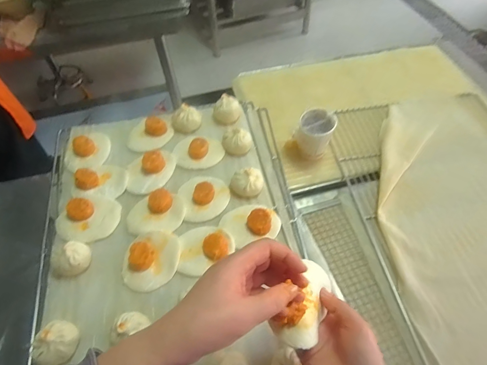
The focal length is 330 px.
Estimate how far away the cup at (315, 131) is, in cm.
67.6
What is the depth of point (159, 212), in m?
0.542
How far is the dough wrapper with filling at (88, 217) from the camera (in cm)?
55.1
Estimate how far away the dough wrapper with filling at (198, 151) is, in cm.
62.9
